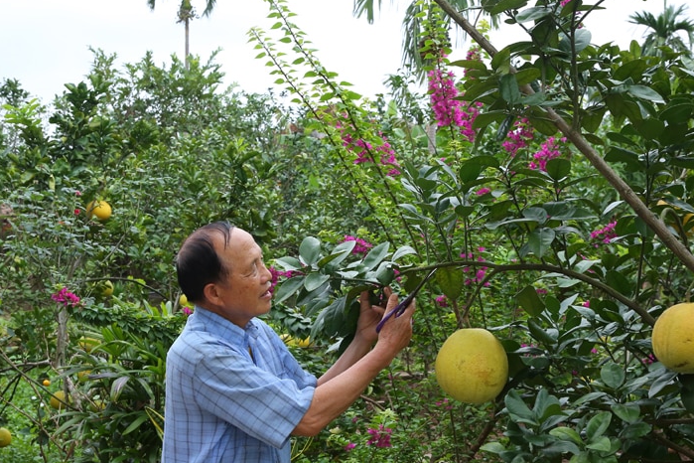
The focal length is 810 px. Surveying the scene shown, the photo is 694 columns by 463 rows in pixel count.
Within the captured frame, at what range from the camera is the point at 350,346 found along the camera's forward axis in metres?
1.73

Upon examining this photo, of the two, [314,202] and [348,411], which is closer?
[348,411]

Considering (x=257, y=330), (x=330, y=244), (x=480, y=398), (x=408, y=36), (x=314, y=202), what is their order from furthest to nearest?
1. (x=408, y=36)
2. (x=314, y=202)
3. (x=330, y=244)
4. (x=257, y=330)
5. (x=480, y=398)

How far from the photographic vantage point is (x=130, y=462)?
129 inches

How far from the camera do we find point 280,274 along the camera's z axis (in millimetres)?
3150

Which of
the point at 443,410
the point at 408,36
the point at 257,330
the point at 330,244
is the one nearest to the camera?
the point at 257,330

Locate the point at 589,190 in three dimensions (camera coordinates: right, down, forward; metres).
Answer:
(1.37, -0.23, 4.54)

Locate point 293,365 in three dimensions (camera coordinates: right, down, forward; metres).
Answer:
(-0.13, 0.33, 2.00)

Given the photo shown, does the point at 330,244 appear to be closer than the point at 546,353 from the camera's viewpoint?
No

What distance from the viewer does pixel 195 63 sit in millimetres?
9621

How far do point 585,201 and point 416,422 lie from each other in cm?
122

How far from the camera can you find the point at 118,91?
7139 mm

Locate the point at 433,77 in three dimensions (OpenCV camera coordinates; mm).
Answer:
(315, -561, 2967)

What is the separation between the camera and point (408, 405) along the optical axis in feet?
9.63

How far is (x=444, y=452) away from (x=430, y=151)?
2.03 meters

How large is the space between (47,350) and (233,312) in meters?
3.08

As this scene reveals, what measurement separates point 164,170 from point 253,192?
2.11m

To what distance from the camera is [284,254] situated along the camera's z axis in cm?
396

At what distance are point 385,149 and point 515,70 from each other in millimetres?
1513

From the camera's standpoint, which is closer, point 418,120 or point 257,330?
point 257,330

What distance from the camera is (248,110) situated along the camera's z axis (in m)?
8.82

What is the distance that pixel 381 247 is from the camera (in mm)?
1532

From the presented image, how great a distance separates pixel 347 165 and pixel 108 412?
4.59 feet
